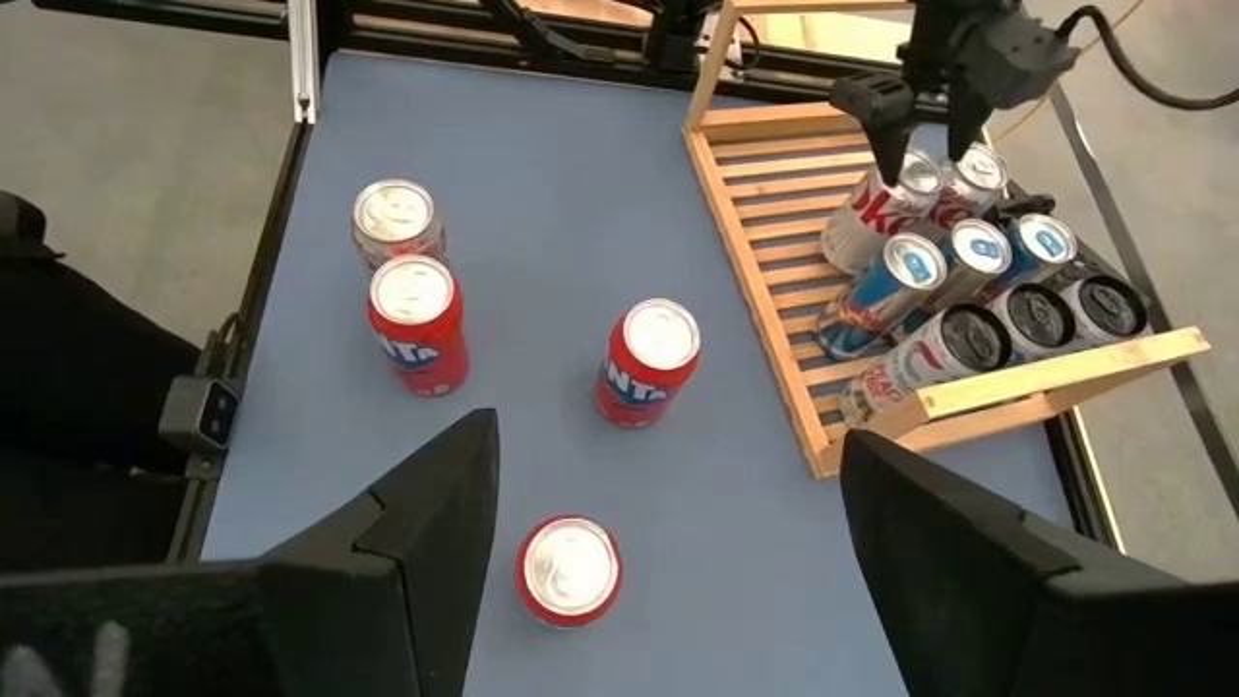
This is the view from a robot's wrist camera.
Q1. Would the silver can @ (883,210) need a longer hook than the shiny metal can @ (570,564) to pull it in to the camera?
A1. yes

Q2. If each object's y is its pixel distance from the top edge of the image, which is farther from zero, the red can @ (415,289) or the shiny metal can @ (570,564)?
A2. the shiny metal can

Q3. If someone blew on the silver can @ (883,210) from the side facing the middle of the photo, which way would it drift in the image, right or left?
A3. right

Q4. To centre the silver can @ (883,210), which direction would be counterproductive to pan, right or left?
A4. left

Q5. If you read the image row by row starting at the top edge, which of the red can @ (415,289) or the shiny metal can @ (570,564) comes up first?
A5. the red can

